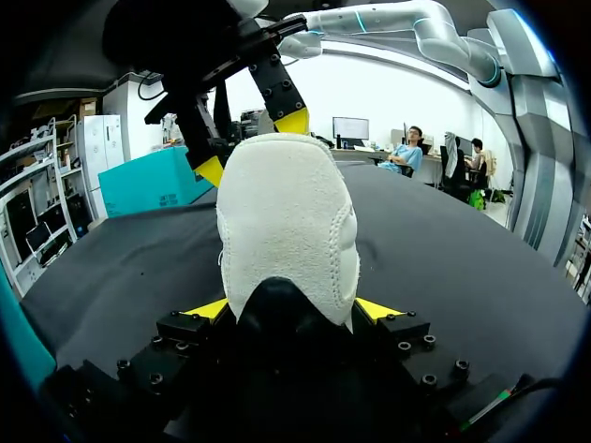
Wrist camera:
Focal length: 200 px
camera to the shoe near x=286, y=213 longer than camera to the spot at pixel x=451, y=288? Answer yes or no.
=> no
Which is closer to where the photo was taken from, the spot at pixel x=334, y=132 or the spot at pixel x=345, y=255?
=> the spot at pixel x=345, y=255
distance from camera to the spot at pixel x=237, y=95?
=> ~262 cm
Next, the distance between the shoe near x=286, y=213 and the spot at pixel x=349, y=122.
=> ~329 cm
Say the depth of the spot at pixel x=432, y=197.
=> ~39 cm
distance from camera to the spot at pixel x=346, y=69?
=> ~253 cm
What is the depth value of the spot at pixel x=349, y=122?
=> ~282 cm
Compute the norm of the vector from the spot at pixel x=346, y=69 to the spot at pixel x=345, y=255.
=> ~365 cm
